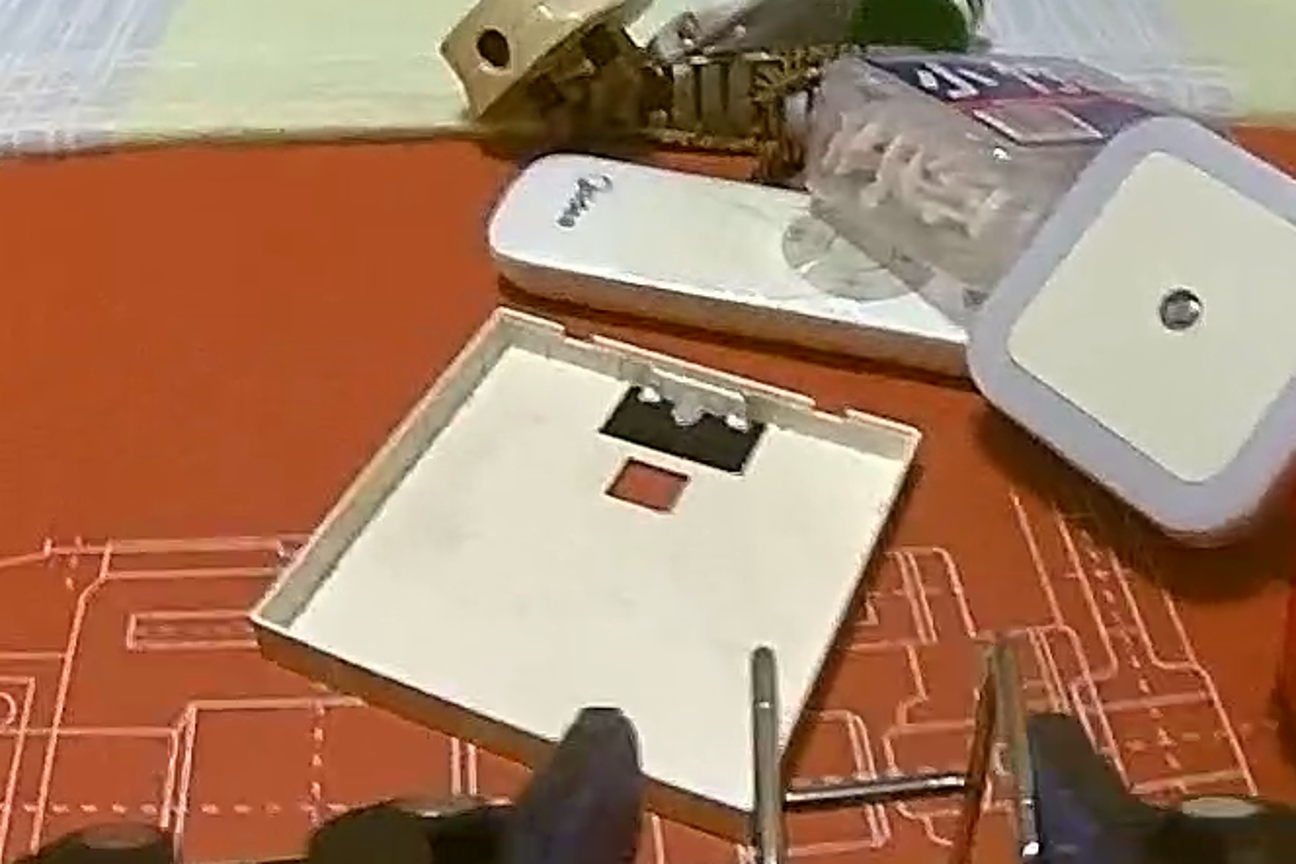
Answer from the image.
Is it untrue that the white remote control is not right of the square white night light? No.
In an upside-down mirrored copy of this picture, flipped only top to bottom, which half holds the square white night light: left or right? Right.
